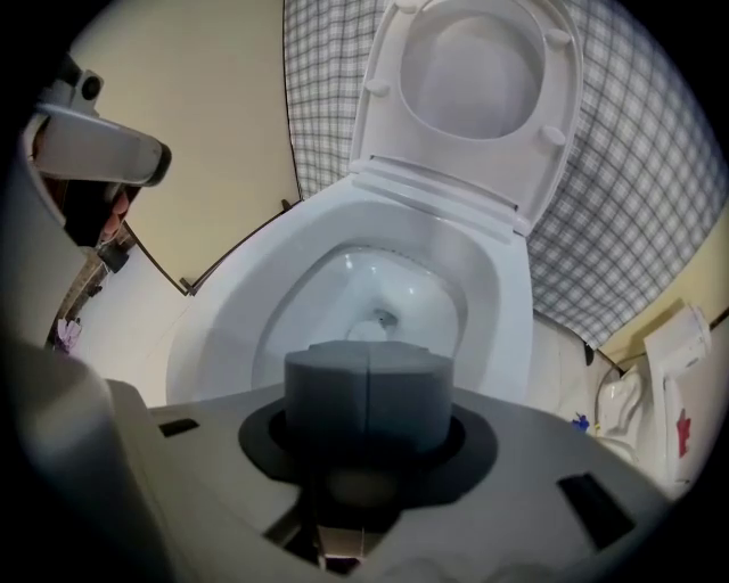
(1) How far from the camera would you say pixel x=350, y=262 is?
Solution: 0.365 meters or so.
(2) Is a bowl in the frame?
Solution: Yes.
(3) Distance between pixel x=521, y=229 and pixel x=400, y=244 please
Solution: They're about 0.228 meters apart.
